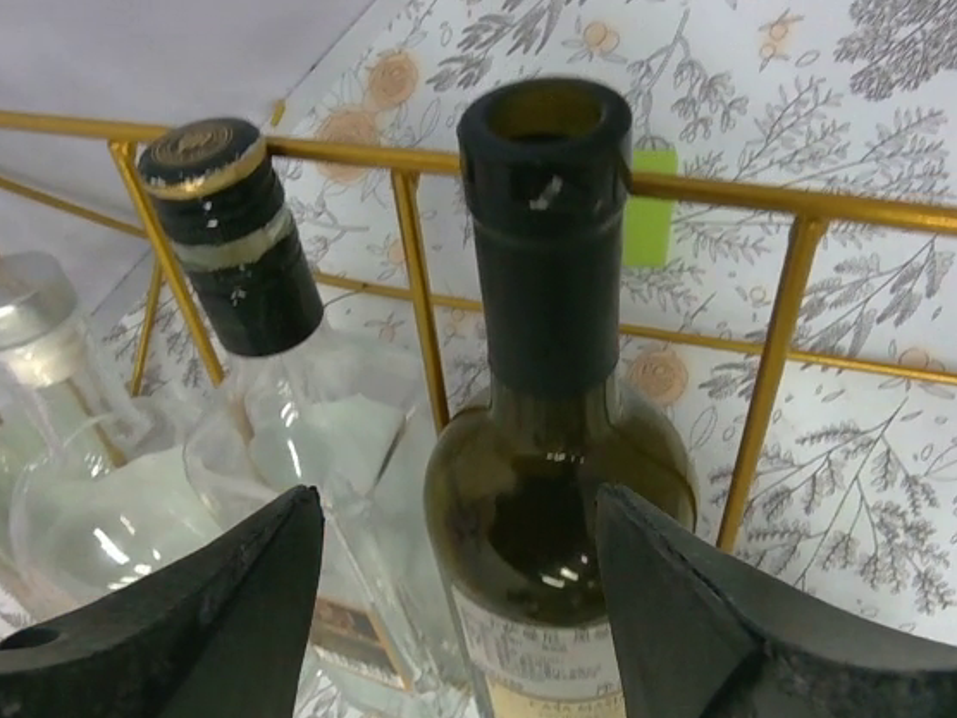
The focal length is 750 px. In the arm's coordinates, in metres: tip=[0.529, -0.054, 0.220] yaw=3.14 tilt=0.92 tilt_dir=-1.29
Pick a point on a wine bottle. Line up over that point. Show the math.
Wine bottle: pixel (558, 433)
Spot straight below the gripper: (504, 487)
Offset right in the image ~ 0.015 m
Offset up in the image ~ 0.013 m
Image right, in the arm's axes = (cos(yaw), sin(yaw)) = (cos(3.14), sin(3.14)) = (-1.000, 0.002)
Image up, in the arm's axes = (-sin(yaw), cos(yaw)) = (-0.002, -1.000)
Move = offset right * image right + offset up * image up = 0.015 * (-1.000, 0.002) + 0.013 * (-0.002, -1.000) = (-0.015, -0.013) m
Goal = tip + move = (0.529, -0.054) + (-0.015, -0.013) = (0.514, -0.067) m
Length of the move = sqrt((-0.015)**2 + (-0.013)**2) = 0.01985 m
Already lined up (within 0.02 m)? 0.01985 < 0.02, so yes
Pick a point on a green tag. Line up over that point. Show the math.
Green tag: pixel (639, 240)
Spot straight below the gripper: (504, 487)
Offset right in the image ~ 0.010 m
Offset up in the image ~ 0.094 m
Image right, in the arm's axes = (cos(yaw), sin(yaw)) = (cos(3.14), sin(3.14)) = (-1.000, 0.002)
Image up, in the arm's axes = (-sin(yaw), cos(yaw)) = (-0.002, -1.000)
Move = offset right * image right + offset up * image up = 0.010 * (-1.000, 0.002) + 0.094 * (-0.002, -1.000) = (-0.010, -0.094) m
Goal = tip + move = (0.529, -0.054) + (-0.010, -0.094) = (0.519, -0.148) m
Length of the move = sqrt((-0.010)**2 + (-0.094)**2) = 0.095 m
Already lined up (within 0.02 m)? 0.095 >= 0.02, so no
